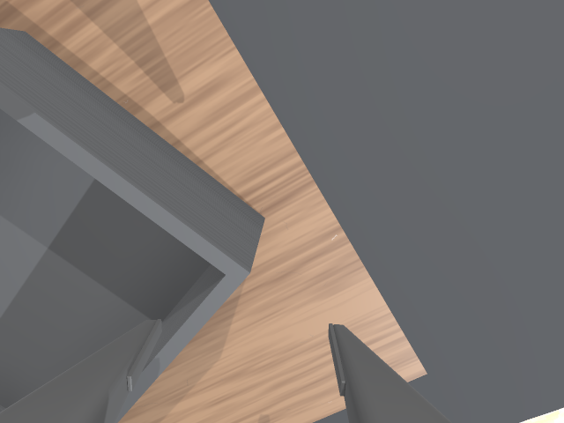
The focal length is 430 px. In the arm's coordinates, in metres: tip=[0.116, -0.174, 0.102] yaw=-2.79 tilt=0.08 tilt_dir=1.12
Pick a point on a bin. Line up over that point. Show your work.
Bin: pixel (94, 238)
Spot straight below the gripper: (267, 234)
Error right in the image ≈ -0.097 m
Error up in the image ≈ -0.006 m
Image right, in the arm's axes = (cos(yaw), sin(yaw)) = (cos(-2.79), sin(-2.79)) = (-0.939, -0.344)
Image up, in the arm's axes = (-sin(yaw), cos(yaw)) = (0.344, -0.939)
Move = error right × image right + error up × image up = -0.097 × (-0.939, -0.344) + (-0.006) × (0.344, -0.939) = (0.089, 0.039) m
Target = tip + move = (0.116, -0.174) + (0.089, 0.039) = (0.205, -0.135) m
Distance to move = √(0.089² + 0.039²) = 0.097 m
Lined up to begin with (within 0.02 m)? 0.097 ≥ 0.02, so no
